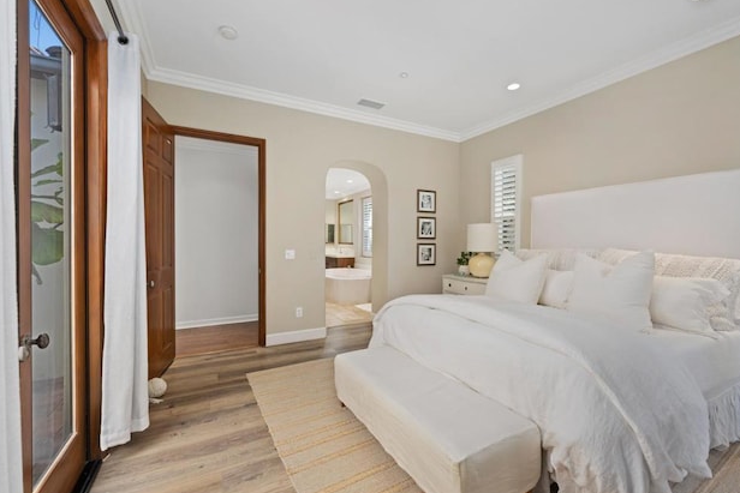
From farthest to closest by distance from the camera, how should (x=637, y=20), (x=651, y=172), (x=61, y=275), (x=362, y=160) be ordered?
(x=362, y=160)
(x=651, y=172)
(x=637, y=20)
(x=61, y=275)

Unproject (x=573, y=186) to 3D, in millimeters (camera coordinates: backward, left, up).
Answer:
(-3432, -2195, 647)

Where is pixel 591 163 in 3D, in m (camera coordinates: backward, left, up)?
(-3.27, -2.28, 0.85)

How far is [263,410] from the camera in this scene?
236 cm

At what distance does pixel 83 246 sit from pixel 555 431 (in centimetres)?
253

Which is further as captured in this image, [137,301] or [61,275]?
[137,301]

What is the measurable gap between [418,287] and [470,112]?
8.17ft

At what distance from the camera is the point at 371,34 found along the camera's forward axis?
257 cm

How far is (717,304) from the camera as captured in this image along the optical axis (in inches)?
80.4

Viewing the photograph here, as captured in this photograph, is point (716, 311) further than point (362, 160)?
No

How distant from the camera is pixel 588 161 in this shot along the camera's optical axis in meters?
3.30

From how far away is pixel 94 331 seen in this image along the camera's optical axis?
1800 mm

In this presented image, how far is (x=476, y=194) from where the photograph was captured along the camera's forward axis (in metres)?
4.69

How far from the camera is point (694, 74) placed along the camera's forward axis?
2.57 meters

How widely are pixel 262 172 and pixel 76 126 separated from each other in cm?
201

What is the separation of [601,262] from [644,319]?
625mm

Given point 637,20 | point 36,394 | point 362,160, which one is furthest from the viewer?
point 362,160

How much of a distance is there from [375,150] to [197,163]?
2560mm

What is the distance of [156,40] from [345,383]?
10.3 feet

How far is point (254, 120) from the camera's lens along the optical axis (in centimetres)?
362

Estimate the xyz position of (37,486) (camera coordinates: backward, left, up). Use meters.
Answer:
(-1.31, 1.35, -0.98)

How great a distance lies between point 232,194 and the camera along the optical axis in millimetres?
4871

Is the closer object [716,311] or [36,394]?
[36,394]
